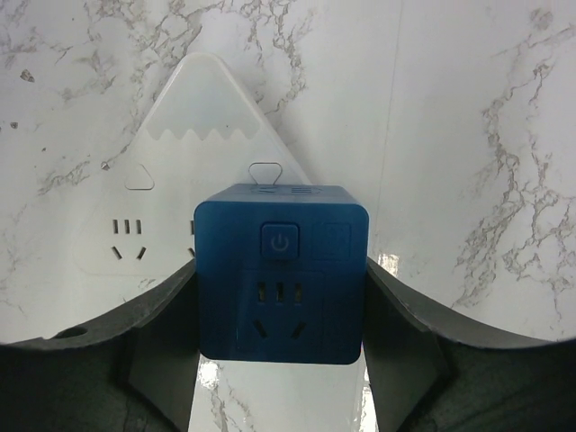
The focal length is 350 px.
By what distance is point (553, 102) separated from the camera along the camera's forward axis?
20.2 cm

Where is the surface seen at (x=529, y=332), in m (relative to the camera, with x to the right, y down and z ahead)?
(0.139, 0.066, 0.200)

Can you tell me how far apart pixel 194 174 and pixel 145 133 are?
0.110 ft

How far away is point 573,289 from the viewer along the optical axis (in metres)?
0.198

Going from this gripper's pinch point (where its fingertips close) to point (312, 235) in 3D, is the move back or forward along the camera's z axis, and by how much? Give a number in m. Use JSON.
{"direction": "back", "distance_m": 0.033}

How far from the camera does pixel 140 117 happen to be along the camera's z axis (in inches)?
8.72

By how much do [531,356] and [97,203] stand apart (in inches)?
8.40

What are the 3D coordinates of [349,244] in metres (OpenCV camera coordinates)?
(0.021, 0.009, 0.116)

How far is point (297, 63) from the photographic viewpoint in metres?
0.215

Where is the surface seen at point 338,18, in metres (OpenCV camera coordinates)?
(0.032, -0.121, 0.214)

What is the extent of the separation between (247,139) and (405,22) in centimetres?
12.5

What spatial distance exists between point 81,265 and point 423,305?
207 millimetres

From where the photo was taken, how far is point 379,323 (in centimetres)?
11.0

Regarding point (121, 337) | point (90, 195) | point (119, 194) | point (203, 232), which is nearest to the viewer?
point (121, 337)

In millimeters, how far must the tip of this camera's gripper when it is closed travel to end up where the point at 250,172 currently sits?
55

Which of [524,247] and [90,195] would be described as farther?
[90,195]

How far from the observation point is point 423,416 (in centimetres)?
7.6

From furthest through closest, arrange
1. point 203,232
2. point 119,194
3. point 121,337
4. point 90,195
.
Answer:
1. point 90,195
2. point 119,194
3. point 203,232
4. point 121,337

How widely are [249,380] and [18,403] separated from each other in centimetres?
18.0

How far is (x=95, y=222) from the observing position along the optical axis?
0.682ft

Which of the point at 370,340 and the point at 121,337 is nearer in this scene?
the point at 121,337

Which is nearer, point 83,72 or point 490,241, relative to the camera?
point 490,241

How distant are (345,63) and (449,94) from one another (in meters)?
0.065

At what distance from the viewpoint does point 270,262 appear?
4.67 inches

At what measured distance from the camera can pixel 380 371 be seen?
110 mm

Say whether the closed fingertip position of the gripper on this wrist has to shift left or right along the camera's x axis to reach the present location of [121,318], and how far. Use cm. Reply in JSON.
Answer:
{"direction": "left", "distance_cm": 3.8}

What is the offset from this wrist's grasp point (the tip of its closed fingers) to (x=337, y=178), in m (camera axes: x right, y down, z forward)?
(0.033, -0.043, 0.062)
